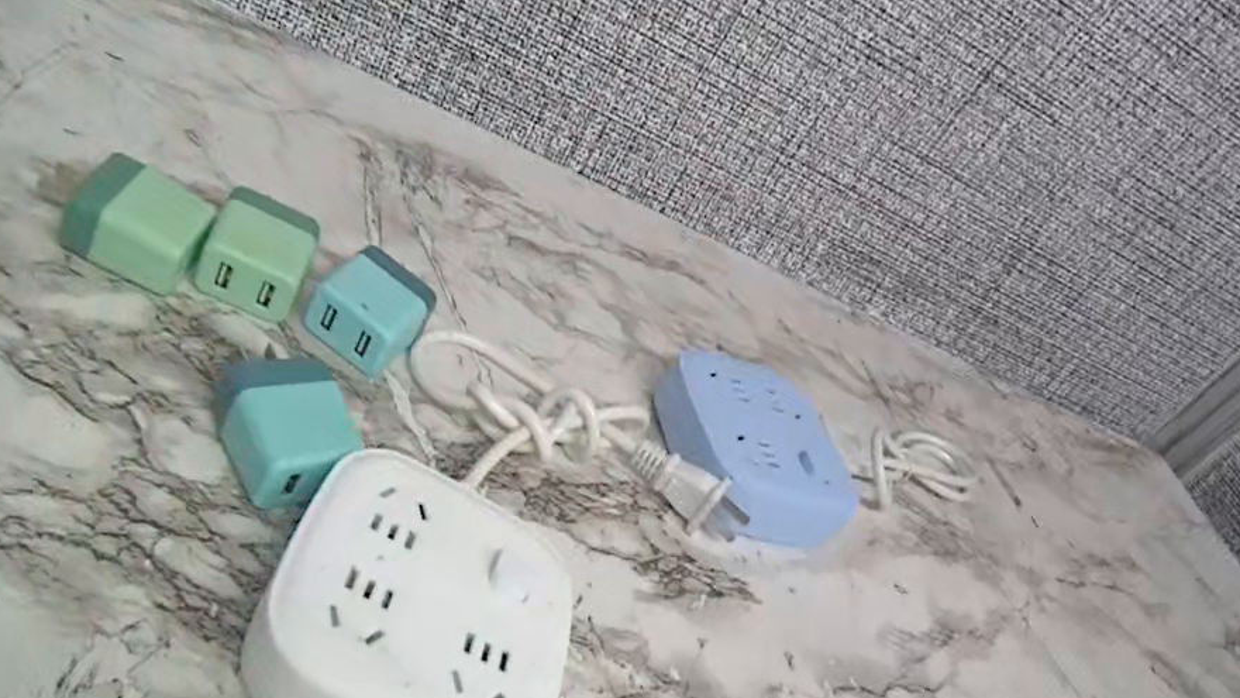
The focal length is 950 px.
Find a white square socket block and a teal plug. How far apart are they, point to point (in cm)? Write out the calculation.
White square socket block: at (403, 662), depth ~ 27.7 cm
Teal plug: at (365, 309), depth ~ 38.8 cm
Gap across the image ~ 10.4 cm
Depth gap = 38.8 - 27.7 = 11.1 cm
Distance = sqrt(gap across the image**2 + depth gap**2) = sqrt(10.4**2 + 11.1**2) = 15.2 cm
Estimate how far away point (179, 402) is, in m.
0.341
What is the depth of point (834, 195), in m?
0.716
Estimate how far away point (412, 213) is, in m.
0.503
